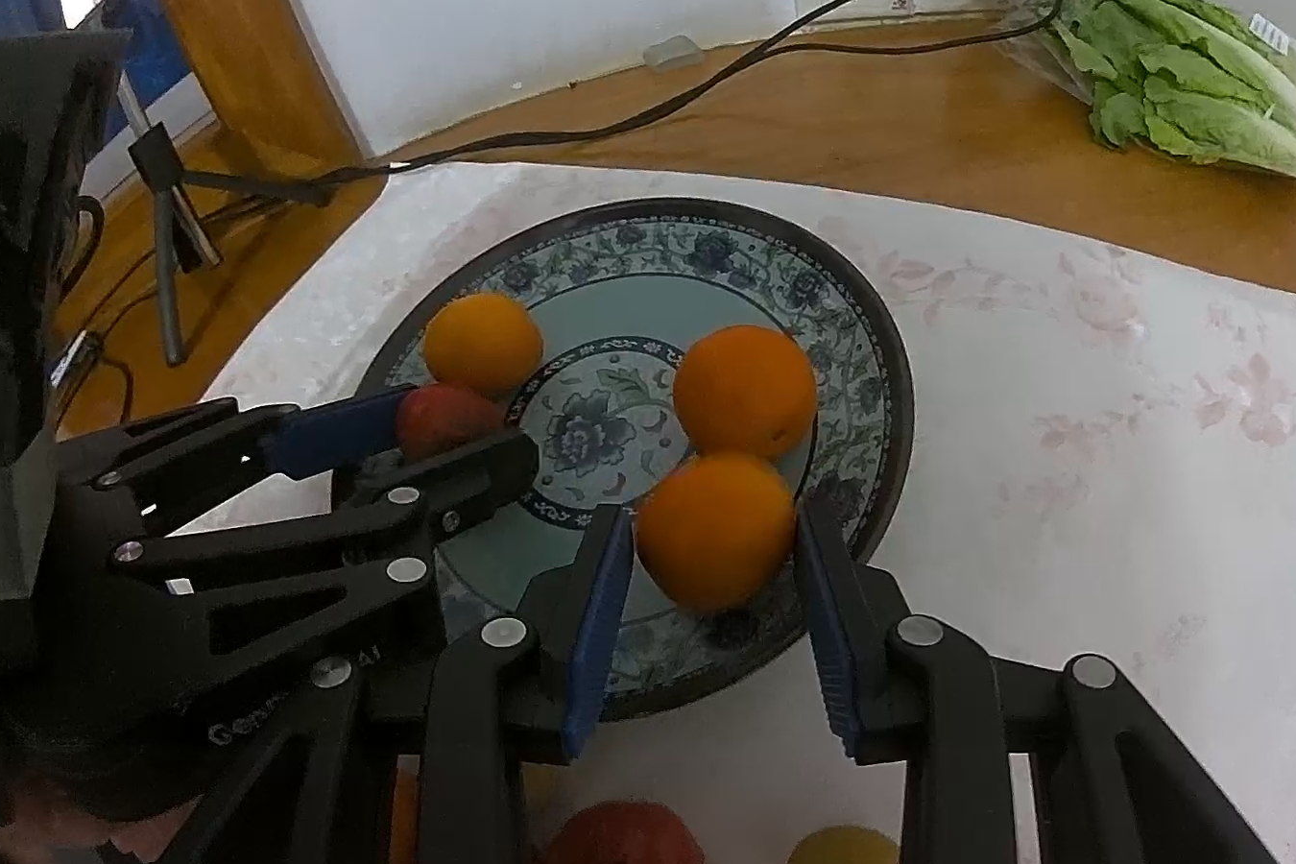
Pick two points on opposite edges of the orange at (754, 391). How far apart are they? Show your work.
Real size ≈ 3.5 cm
Edge pixels: (673, 383), (816, 398)
Size in the image = √((816 − 673)² + (398 − 383)²) = 144 px
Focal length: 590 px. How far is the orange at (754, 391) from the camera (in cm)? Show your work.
Depth = focal length × real size / size in the image = 590 × 3.5 / 144 = 14.3 cm
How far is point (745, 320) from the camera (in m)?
0.19
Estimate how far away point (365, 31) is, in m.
0.30
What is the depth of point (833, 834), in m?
0.09
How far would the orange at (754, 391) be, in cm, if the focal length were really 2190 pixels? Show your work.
Depth = focal length × real size / size in the image = 2190 × 3.5 / 144 = 53.2 cm
